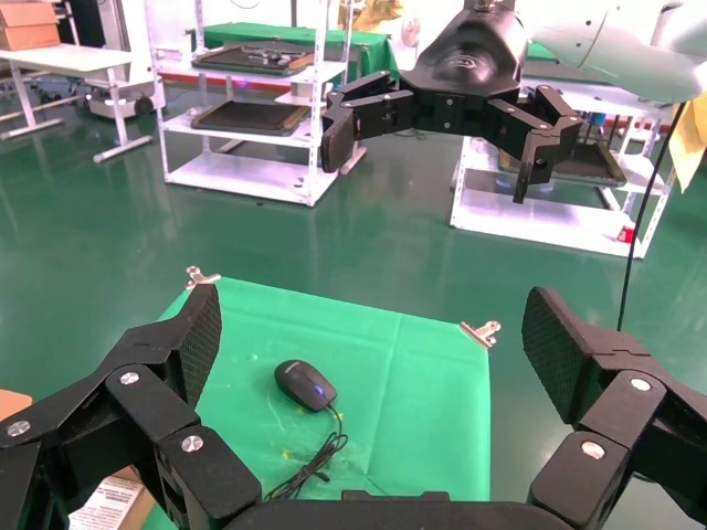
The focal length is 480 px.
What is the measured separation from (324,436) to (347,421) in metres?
0.04

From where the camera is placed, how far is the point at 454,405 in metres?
0.71

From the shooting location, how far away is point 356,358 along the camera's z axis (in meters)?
0.78

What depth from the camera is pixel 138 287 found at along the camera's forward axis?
2098mm

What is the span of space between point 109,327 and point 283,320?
1.34 m

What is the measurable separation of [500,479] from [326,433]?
0.99m

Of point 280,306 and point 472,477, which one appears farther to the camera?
point 280,306

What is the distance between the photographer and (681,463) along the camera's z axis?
0.10 metres

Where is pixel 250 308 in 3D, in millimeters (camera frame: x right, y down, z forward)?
(-188, 79, 869)

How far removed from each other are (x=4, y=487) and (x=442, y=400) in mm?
693

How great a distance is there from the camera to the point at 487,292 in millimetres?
2207

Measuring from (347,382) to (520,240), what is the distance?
212.0 centimetres

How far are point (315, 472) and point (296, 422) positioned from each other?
85 millimetres

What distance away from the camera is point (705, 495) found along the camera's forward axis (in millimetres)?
100

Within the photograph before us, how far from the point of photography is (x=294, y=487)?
1.920 ft

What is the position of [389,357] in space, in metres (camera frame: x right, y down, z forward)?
(0.058, 0.151, 0.787)

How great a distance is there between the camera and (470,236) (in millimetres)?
2626

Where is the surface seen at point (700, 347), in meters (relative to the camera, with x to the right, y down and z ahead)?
(1.377, 0.327, 1.908)

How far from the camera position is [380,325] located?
0.85m
